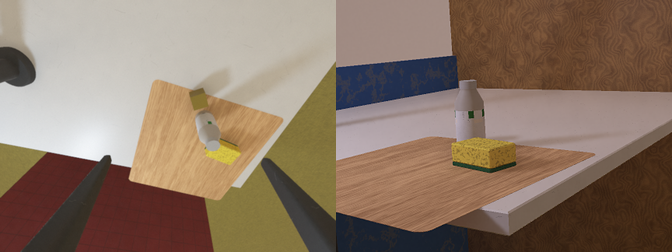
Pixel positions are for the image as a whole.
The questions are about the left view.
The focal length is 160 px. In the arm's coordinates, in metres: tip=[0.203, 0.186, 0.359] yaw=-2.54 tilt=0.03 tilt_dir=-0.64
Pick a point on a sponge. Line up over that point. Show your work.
Sponge: pixel (225, 152)
Going straight down, the gripper lands at: (178, 67)
Error right in the picture ~ 0.144 m
Error up in the picture ~ -0.229 m
Picture right, in the arm's axes = (cos(yaw), sin(yaw)) = (cos(-2.54), sin(-2.54)) = (-0.824, -0.566)
Picture up, in the arm's axes = (-sin(yaw), cos(yaw)) = (0.566, -0.824)
Move = error right * picture right + error up * picture up = 0.144 * (-0.824, -0.566) + (-0.229) * (0.566, -0.824) = (-0.248, 0.107) m
Goal = tip + move = (0.203, 0.186) + (-0.248, 0.107) = (-0.045, 0.293) m
Length of the move = sqrt((-0.248)**2 + 0.107**2) = 0.270 m
Lined up to begin with (within 0.02 m)? 0.270 >= 0.02, so no
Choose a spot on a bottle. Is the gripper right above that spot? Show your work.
Bottle: pixel (208, 130)
Going straight down, the gripper lands at: (178, 67)
Error right in the picture ~ 0.071 m
Error up in the picture ~ -0.116 m
Picture right, in the arm's axes = (cos(yaw), sin(yaw)) = (cos(-2.54), sin(-2.54)) = (-0.824, -0.566)
Picture up, in the arm's axes = (-sin(yaw), cos(yaw)) = (0.566, -0.824)
Move = error right * picture right + error up * picture up = 0.071 * (-0.824, -0.566) + (-0.116) * (0.566, -0.824) = (-0.124, 0.055) m
Goal = tip + move = (0.203, 0.186) + (-0.124, 0.055) = (0.079, 0.241) m
Length of the move = sqrt((-0.124)**2 + 0.055**2) = 0.136 m
Lined up (within 0.02 m)? 0.136 >= 0.02, so no
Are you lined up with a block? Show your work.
Block: pixel (198, 98)
Going straight down, the gripper lands at: (178, 67)
Error right in the picture ~ 0.050 m
Error up in the picture ~ -0.063 m
Picture right, in the arm's axes = (cos(yaw), sin(yaw)) = (cos(-2.54), sin(-2.54)) = (-0.824, -0.566)
Picture up, in the arm's axes = (-sin(yaw), cos(yaw)) = (0.566, -0.824)
Move = error right * picture right + error up * picture up = 0.050 * (-0.824, -0.566) + (-0.063) * (0.566, -0.824) = (-0.077, 0.024) m
Goal = tip + move = (0.203, 0.186) + (-0.077, 0.024) = (0.126, 0.210) m
Length of the move = sqrt((-0.077)**2 + 0.024**2) = 0.081 m
Lined up (within 0.02 m)? 0.081 >= 0.02, so no
